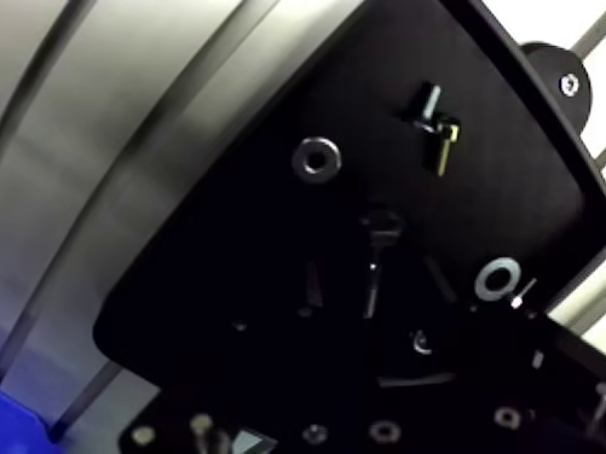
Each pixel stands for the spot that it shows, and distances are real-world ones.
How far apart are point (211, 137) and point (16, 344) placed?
0.158 m

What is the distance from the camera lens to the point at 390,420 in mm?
84

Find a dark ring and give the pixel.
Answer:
(316, 157)

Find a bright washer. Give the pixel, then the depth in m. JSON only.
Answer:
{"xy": [495, 278], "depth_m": 0.197}

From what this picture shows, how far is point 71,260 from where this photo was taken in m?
0.182

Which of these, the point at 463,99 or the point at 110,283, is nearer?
the point at 463,99

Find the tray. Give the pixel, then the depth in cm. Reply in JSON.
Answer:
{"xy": [226, 242], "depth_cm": 17.9}

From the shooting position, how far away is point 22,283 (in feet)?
0.605

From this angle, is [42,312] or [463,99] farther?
[42,312]

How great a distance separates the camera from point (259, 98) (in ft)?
0.514

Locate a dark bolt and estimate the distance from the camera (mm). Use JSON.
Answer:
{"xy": [379, 245], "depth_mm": 170}

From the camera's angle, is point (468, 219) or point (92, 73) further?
point (468, 219)

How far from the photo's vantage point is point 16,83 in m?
0.144

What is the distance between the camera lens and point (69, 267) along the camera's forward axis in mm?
184

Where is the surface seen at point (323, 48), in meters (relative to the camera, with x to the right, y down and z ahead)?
(0.007, -0.057, 0.140)

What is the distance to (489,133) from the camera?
16.5 cm

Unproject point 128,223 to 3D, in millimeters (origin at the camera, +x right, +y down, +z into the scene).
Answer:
(-69, -1, 176)

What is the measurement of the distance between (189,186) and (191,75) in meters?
0.042

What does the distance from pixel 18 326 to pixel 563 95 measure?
26.8cm

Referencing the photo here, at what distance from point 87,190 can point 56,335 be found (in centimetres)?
8.4

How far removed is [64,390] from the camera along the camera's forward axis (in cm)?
21.9
